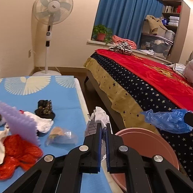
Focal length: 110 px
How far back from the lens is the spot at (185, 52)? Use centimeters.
Roughly 196.7 cm
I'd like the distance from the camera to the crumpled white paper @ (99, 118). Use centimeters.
Roughly 13.1 cm
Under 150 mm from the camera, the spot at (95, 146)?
Yes
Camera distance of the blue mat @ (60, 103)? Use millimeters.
Roughly 405 mm
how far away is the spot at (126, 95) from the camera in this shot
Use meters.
Roughly 0.562 m
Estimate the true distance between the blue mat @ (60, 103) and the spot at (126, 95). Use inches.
Roughly 12.9 in
